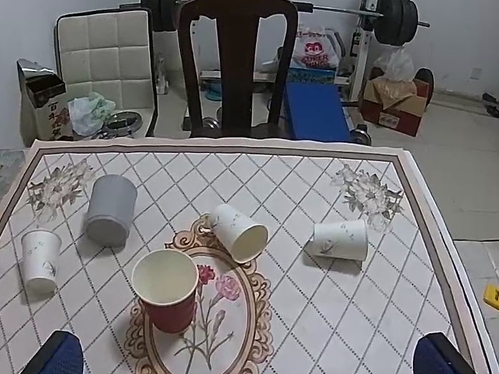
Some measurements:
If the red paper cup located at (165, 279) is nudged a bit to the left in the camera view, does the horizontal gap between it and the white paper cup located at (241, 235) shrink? No
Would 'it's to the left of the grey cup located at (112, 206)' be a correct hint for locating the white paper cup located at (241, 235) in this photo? No
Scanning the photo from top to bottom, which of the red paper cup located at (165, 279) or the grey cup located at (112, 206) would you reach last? The red paper cup
